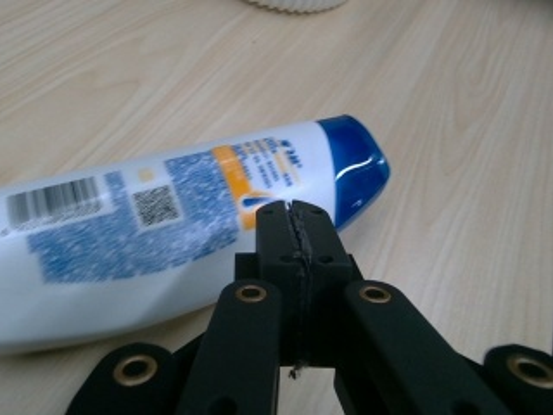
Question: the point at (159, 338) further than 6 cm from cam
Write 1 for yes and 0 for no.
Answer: 1

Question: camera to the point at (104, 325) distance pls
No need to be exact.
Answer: Approximately 11 cm

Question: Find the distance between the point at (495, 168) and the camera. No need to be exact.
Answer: Approximately 23 cm

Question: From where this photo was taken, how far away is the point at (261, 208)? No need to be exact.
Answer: Approximately 10 cm

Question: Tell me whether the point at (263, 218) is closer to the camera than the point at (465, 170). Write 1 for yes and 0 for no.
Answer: 1

